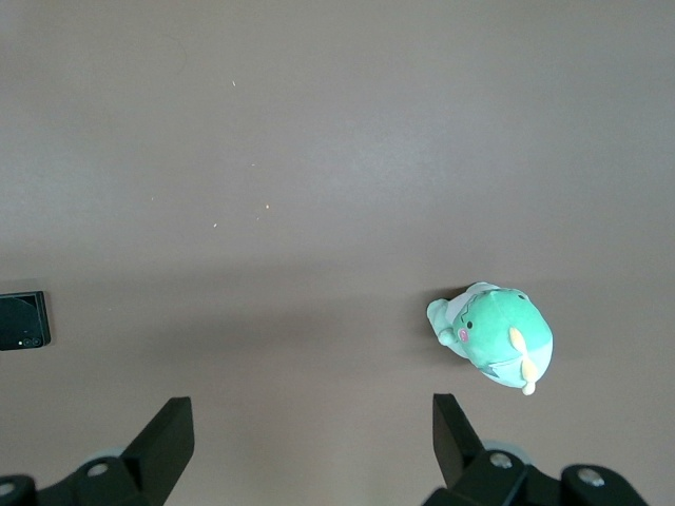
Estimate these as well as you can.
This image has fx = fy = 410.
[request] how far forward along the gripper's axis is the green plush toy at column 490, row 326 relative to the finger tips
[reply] 274 mm
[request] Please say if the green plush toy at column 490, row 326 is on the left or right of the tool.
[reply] right
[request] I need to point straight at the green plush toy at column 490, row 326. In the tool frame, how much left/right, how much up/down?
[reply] right: 178 mm, down: 50 mm
